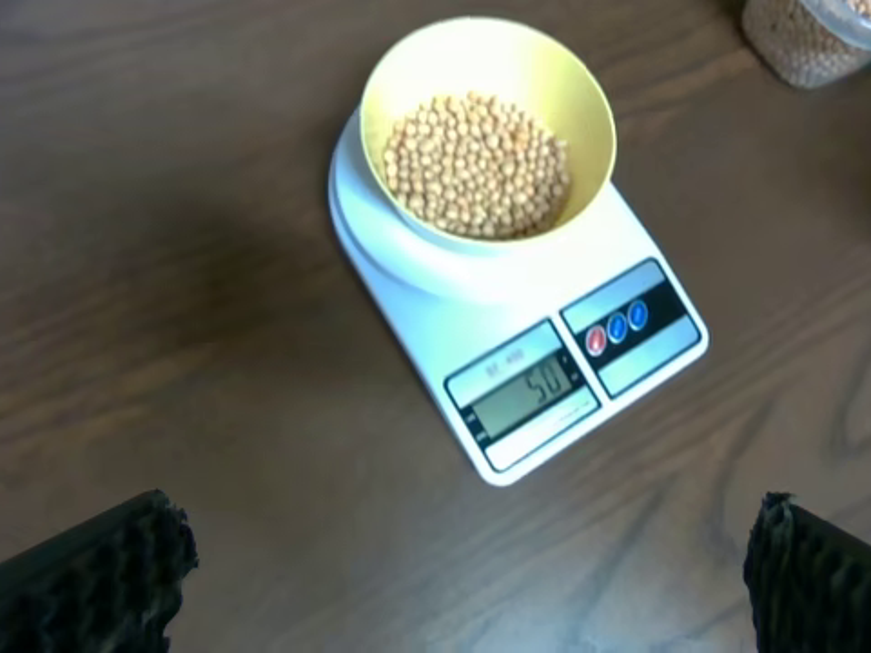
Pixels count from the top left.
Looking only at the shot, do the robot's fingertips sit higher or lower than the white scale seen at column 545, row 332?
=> Lower
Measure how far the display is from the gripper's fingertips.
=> 21.2 centimeters
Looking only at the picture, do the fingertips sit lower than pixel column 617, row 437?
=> Yes
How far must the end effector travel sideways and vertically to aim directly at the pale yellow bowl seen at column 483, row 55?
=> Right: 0.4 centimeters, then up: 6.4 centimeters
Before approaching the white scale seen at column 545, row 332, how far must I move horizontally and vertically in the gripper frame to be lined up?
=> Right: 3.7 centimeters, then down: 6.8 centimeters
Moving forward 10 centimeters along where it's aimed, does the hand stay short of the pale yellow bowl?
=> Yes
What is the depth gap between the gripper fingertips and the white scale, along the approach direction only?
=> 20.8 centimeters
